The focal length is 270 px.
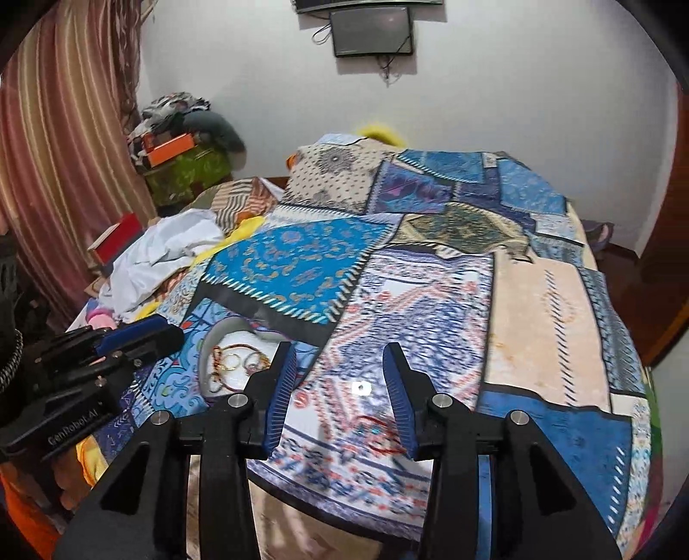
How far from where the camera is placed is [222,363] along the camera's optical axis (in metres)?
0.244

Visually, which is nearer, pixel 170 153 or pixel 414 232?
pixel 414 232

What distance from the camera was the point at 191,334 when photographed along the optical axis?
0.302m

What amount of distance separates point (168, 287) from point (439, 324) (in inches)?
27.29

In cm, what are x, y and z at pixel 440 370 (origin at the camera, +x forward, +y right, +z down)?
(19.7, 8.5, 7.0)

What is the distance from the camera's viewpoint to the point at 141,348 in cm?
11.9

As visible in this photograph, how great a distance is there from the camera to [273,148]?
1538 millimetres

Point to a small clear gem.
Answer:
(360, 388)

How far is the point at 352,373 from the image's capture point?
20.9cm

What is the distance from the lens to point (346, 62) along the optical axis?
1044 mm

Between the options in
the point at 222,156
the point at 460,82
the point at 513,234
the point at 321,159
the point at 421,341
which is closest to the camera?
the point at 421,341

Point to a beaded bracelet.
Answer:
(234, 359)

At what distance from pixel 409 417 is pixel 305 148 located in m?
0.722

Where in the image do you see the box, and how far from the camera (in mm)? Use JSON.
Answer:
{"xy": [223, 340], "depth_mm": 269}

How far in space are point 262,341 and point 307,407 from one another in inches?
3.88

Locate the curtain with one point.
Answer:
(60,172)

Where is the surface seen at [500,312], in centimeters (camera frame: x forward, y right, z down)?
(23.5, 16.8, 2.8)

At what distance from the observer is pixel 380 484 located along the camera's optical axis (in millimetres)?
132

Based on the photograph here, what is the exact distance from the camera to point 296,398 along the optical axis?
202 mm

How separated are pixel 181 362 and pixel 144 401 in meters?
0.078

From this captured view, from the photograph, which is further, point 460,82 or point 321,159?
point 460,82
